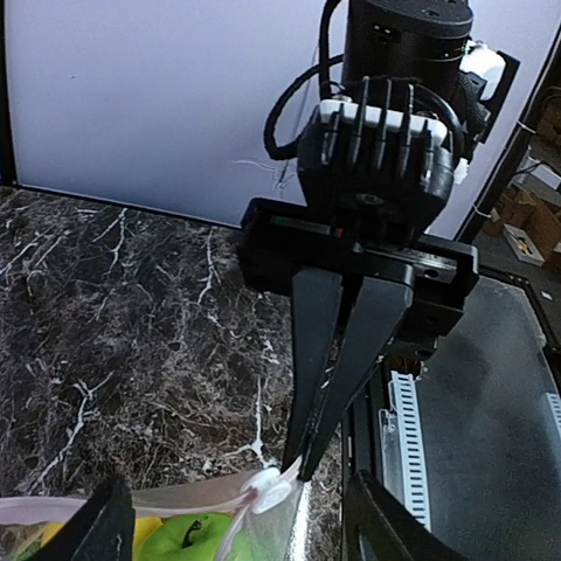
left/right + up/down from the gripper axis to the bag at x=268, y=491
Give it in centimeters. You'd move 1.0 centimeters to the right and 2.6 centimeters down.
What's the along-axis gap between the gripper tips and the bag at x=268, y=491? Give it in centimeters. It's 2.0 centimeters.
